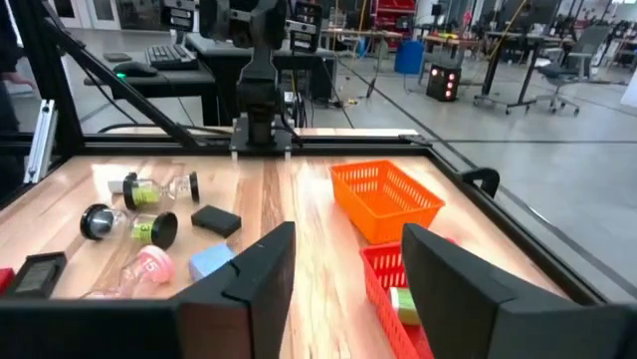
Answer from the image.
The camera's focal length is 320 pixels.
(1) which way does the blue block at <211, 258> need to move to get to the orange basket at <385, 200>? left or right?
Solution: right
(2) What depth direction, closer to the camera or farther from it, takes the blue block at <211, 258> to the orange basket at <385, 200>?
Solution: farther
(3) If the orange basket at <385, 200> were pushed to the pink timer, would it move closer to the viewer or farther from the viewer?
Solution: closer
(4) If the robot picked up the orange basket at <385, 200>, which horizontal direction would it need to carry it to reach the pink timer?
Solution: left
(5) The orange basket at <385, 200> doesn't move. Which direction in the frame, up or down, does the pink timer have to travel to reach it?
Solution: up
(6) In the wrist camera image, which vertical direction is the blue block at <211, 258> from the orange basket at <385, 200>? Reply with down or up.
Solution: down
